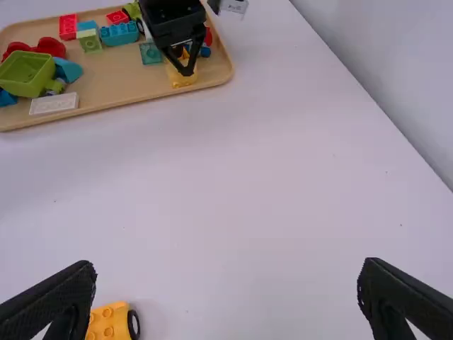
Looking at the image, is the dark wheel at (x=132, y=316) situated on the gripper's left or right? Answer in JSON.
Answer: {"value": "left"}
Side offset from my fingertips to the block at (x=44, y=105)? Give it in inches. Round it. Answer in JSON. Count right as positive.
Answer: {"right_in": -11}
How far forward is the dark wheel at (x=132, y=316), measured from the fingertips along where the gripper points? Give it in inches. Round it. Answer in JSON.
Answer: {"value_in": 4}
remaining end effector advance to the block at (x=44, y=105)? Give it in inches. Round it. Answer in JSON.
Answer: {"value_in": 13}
